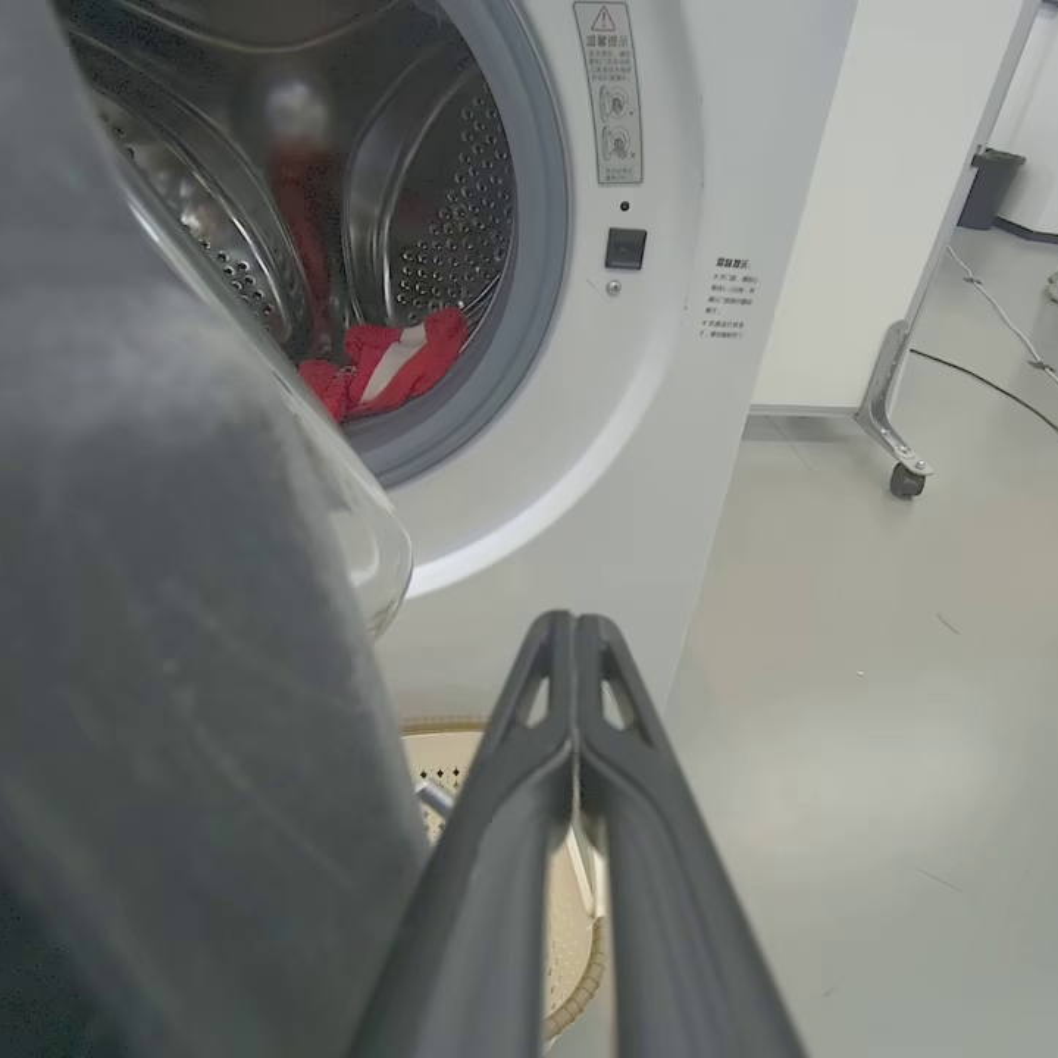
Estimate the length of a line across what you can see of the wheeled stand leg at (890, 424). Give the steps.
Real span ≈ 23.2 cm
Opposite edges: (879, 354), (902, 497)
Span in the image = √((902 - 879)² + (497 - 354)²) = 145 px
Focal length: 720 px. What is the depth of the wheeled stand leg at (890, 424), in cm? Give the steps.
Distance = focal length × real span / span in the image = 720 × 23.2 / 145 = 115.2 cm
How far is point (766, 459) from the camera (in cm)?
114.3
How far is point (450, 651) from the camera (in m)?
0.512
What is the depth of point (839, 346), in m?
1.100
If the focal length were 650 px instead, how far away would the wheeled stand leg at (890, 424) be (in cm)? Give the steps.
Distance = focal length × real span / span in the image = 650 × 23.2 / 145 = 104.0 cm
